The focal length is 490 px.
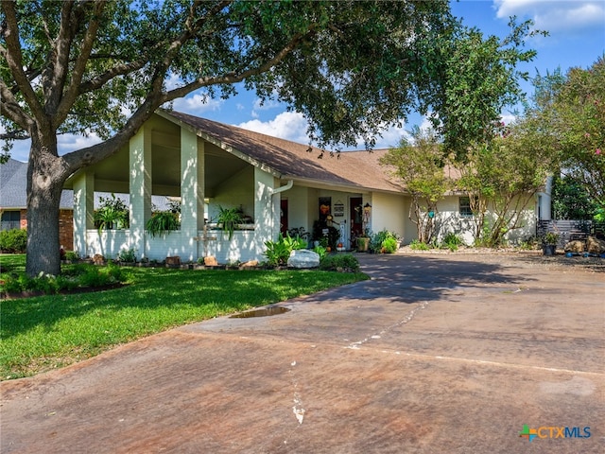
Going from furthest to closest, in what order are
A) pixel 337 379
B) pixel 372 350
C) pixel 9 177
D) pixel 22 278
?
pixel 9 177 → pixel 22 278 → pixel 372 350 → pixel 337 379

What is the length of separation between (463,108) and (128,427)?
25.1ft

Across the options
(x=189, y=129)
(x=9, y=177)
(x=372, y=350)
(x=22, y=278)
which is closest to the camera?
(x=372, y=350)

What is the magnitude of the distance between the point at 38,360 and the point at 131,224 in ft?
37.8

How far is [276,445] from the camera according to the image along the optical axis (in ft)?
10.9

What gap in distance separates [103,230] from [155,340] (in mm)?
12307

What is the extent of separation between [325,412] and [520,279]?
958cm

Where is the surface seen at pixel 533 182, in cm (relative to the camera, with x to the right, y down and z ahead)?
(892, -173, 1875)

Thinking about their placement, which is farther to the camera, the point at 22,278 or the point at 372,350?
the point at 22,278

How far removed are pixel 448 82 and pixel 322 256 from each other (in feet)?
20.9

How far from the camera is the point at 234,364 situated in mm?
5145

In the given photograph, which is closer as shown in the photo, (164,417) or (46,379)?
(164,417)

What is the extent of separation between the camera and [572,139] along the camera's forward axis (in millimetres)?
12656

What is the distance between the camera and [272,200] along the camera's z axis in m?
14.1

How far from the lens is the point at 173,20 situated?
1198 cm

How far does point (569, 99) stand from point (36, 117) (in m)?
13.7

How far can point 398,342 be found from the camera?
5.82 m

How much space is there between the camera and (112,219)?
677 inches

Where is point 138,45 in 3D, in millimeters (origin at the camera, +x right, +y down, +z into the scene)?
(-3971, -4383, 11758)

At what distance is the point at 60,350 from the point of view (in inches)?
226

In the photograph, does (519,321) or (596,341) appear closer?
(596,341)

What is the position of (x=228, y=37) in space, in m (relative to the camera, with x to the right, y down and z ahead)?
(-1.86, -4.76, 12.20)

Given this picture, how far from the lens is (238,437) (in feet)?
11.4
